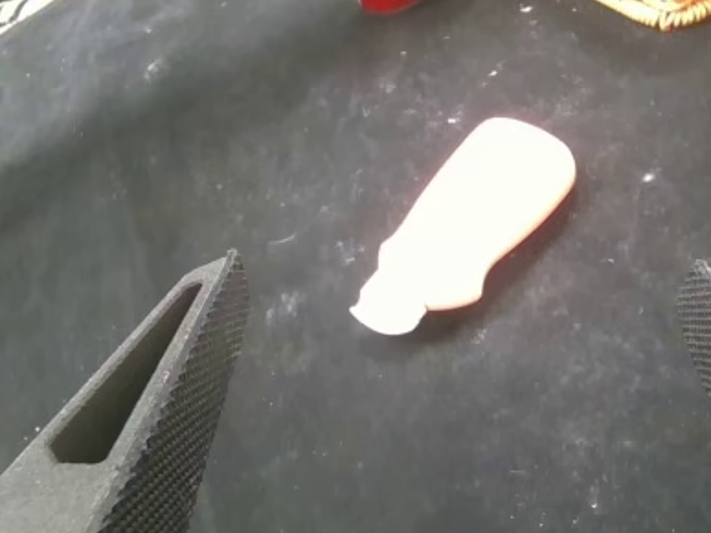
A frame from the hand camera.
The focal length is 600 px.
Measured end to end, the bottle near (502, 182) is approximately 0.117 meters.
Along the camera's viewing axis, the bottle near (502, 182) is 0.268 meters out.
